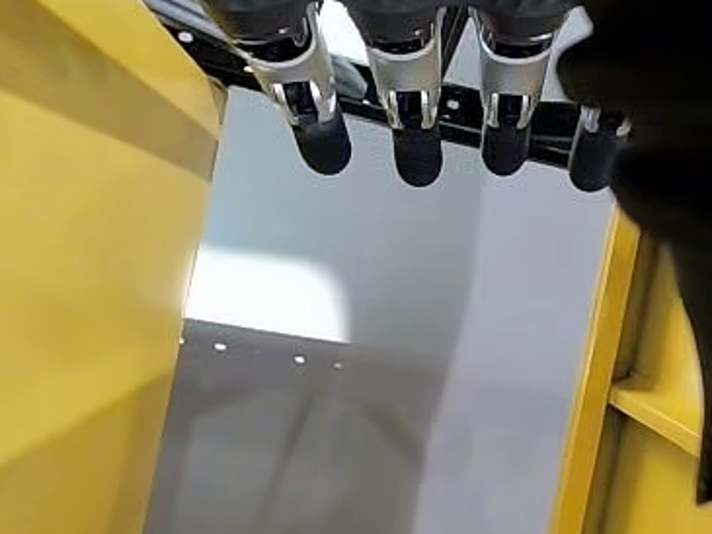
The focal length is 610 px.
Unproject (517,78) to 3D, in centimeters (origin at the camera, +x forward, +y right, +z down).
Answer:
(15.7, 4.2, -4.9)

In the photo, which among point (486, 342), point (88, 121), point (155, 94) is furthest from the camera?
point (486, 342)

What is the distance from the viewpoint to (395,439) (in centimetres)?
74.1

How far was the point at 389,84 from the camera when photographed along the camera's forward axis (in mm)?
168

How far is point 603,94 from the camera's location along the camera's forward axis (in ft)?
0.192

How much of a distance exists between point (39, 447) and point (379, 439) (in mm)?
486

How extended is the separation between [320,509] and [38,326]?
0.536 metres

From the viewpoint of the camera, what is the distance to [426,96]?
0.174 meters

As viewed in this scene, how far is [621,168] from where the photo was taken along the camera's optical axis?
61 millimetres

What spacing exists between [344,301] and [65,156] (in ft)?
1.561

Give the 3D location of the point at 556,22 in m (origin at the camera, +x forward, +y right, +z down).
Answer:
(0.126, 0.042, -0.051)

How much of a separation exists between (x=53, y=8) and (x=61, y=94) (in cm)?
3.3

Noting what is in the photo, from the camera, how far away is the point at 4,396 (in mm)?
271

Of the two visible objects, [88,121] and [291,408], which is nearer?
[88,121]

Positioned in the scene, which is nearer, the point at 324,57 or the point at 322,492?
the point at 324,57

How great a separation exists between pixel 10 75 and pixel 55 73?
0.028 m

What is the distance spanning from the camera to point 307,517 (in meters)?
0.742

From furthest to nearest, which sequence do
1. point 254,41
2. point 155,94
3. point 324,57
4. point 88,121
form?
point 155,94 → point 88,121 → point 324,57 → point 254,41

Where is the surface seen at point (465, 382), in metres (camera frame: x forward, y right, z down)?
(0.740, 0.136, 0.145)

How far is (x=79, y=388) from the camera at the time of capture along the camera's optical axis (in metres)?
0.335

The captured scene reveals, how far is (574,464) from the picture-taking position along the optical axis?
1.234ft

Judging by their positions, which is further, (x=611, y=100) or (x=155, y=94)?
(x=155, y=94)

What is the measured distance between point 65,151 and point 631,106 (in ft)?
0.908
